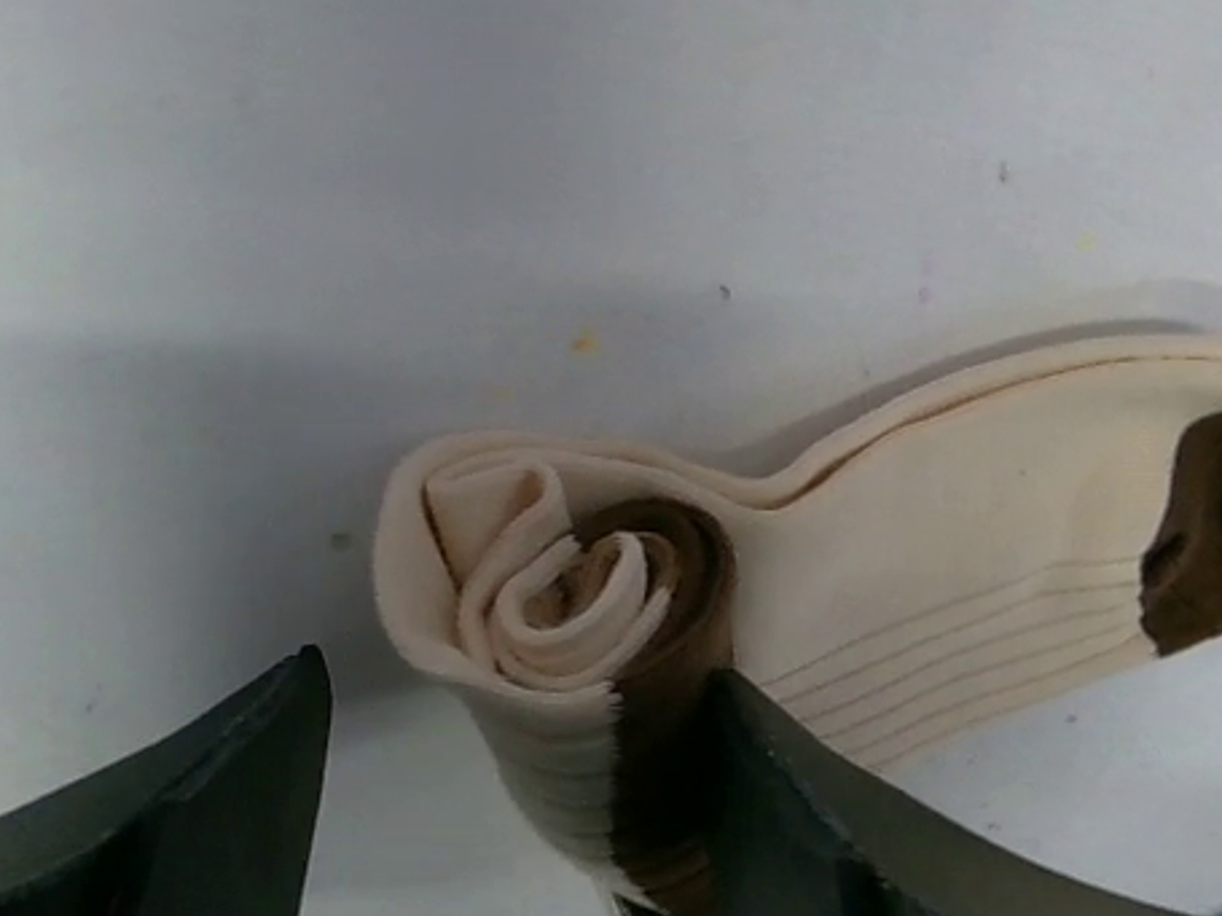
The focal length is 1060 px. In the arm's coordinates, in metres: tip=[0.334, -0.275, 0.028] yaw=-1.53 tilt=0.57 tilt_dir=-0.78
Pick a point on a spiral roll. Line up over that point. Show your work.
Spiral roll: at (570, 619)
Spot straight below the gripper: (513, 685)
Offset right in the image ≈ 0.006 m
Offset up in the image ≈ 0.012 m
Image right, in the arm's axes = (cos(yaw), sin(yaw)) = (cos(-1.53), sin(-1.53)) = (0.041, -0.999)
Image up, in the arm's axes = (-sin(yaw), cos(yaw)) = (0.999, 0.041)
Move = offset right · image right + offset up · image up = 0.006 · (0.041, -0.999) + 0.012 · (0.999, 0.041) = (0.012, -0.006) m
New position = tip + move = (0.334, -0.275) + (0.012, -0.006) = (0.346, -0.281) m
Distance to move = √(0.012² + (-0.006)²) = 0.013 m
Lined up to begin with (within 0.02 m)? 0.013 < 0.02, so yes
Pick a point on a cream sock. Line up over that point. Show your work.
Cream sock: at (935, 581)
Spot straight below the gripper: (513, 685)
Offset right in the image ≈ 0.084 m
Offset up in the image ≈ -0.006 m (as if seen from straight overhead; perspective puts the point's pixel above the landing spot)
Image right, in the arm's axes = (cos(yaw), sin(yaw)) = (cos(-1.53), sin(-1.53)) = (0.041, -0.999)
Image up, in the arm's axes = (-sin(yaw), cos(yaw)) = (0.999, 0.041)
Move = offset right · image right + offset up · image up = 0.084 · (0.041, -0.999) + (-0.006) · (0.999, 0.041) = (-0.003, -0.084) m
New position = tip + move = (0.334, -0.275) + (-0.003, -0.084) = (0.331, -0.359) m
Distance to move = √((-0.003)² + (-0.084)²) = 0.084 m
Lined up to begin with (within 0.02 m)? 0.084 ≥ 0.02, so no
